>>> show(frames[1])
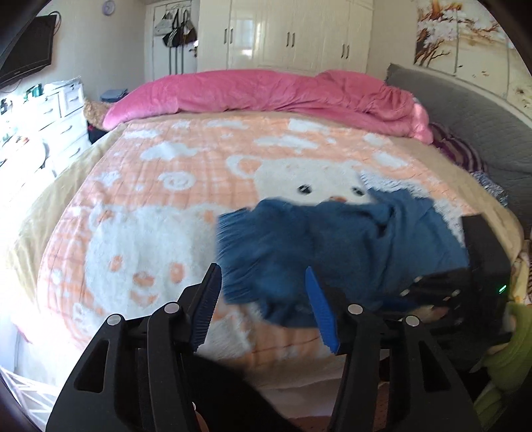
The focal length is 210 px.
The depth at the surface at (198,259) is 0.232m.
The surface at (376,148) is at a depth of 0.586m.
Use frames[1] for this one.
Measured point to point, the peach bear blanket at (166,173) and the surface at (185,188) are 0.075m apart.
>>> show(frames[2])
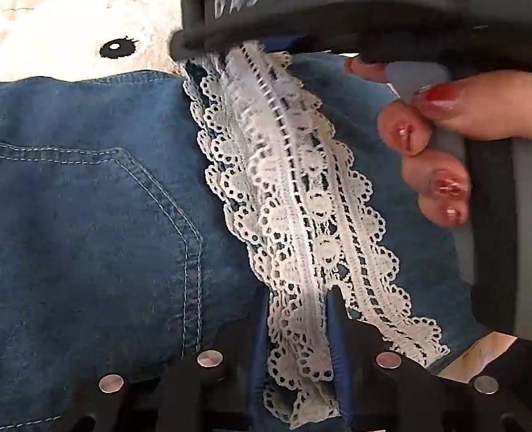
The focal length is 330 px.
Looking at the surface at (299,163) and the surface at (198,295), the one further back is the surface at (299,163).
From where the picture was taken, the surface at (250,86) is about 0.147m away.
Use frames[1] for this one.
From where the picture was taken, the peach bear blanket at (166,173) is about 0.368m away.
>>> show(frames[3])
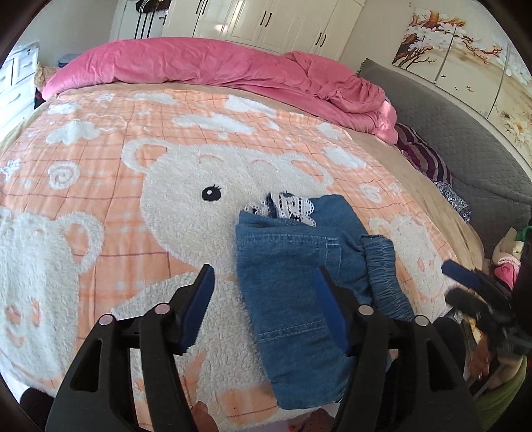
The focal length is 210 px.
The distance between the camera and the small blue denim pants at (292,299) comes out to 0.162m.
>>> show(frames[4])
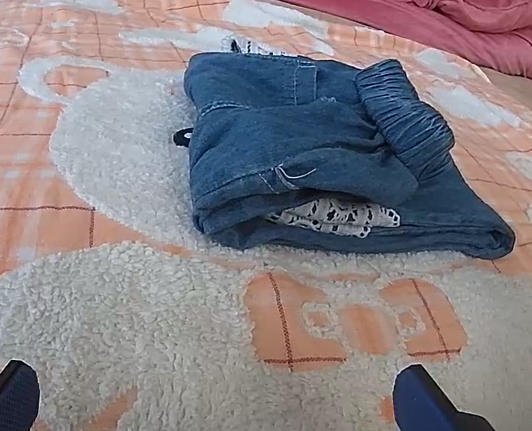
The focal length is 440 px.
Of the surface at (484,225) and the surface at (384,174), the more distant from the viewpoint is the surface at (484,225).
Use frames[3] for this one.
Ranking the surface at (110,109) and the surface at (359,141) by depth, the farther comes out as the surface at (359,141).
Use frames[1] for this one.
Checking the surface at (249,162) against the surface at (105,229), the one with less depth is the surface at (105,229).
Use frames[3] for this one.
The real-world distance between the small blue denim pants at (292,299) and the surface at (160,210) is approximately 0.167m.
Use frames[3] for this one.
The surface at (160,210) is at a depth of 0.209m.
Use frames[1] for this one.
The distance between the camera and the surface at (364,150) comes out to 0.567m.
